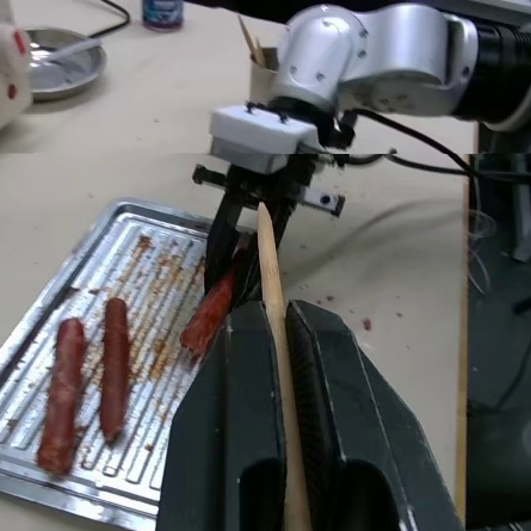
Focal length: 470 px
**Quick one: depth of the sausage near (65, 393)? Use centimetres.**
26.4 centimetres

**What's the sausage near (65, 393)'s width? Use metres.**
0.017 metres

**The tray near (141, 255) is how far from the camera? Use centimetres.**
35.7 centimetres

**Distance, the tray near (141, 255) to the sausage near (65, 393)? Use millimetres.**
127 millimetres

